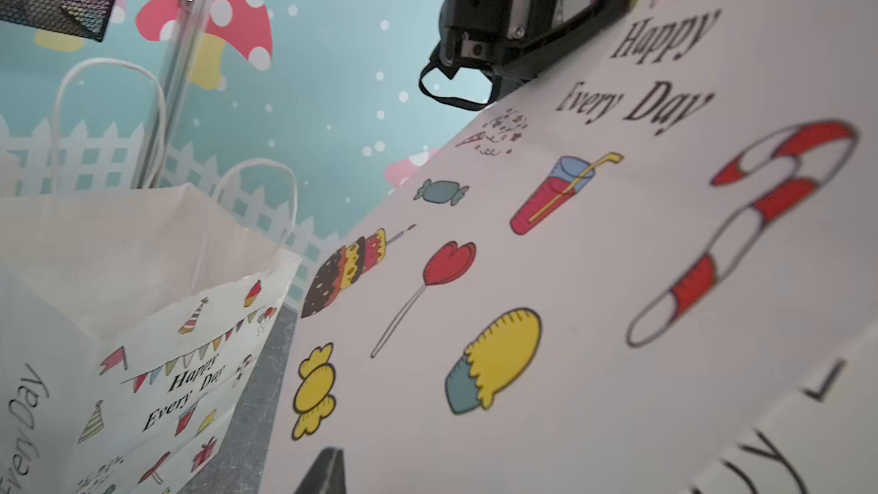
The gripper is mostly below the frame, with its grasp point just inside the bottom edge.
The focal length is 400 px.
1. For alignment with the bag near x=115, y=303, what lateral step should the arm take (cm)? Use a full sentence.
The lateral move that lines the hand up with the bag near x=115, y=303 is 29.1 centimetres to the left.
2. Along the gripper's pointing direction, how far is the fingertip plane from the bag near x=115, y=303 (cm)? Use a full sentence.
The approach-axis offset between the TCP and the bag near x=115, y=303 is 26.5 centimetres.
